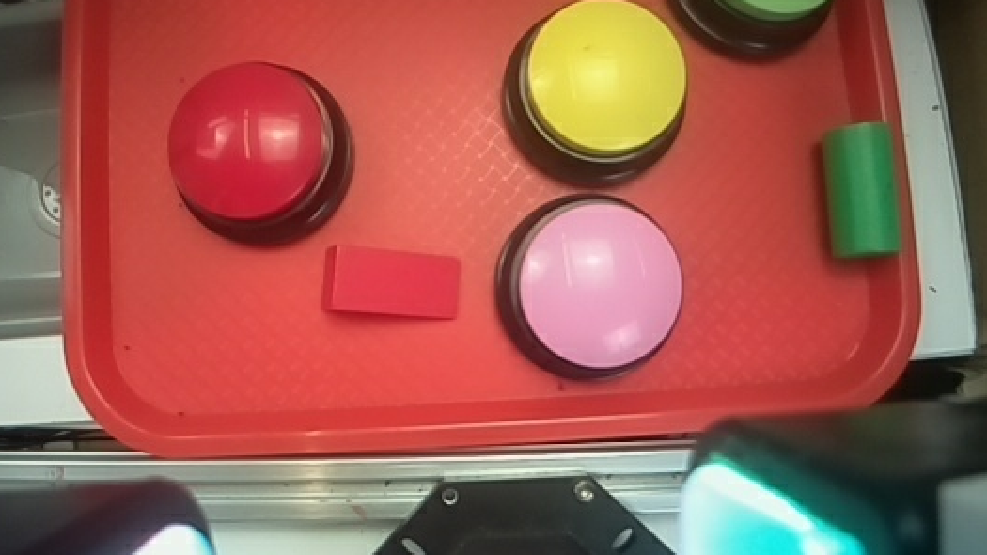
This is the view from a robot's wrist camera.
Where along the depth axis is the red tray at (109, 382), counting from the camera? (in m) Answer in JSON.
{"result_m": 0.300}
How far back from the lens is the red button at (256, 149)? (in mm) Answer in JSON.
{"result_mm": 282}
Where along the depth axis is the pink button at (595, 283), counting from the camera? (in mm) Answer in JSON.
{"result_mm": 282}
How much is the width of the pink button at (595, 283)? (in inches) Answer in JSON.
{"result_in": 2.9}
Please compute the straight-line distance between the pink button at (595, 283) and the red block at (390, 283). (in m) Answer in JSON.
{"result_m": 0.096}
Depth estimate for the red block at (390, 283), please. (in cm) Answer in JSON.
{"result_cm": 30.0}
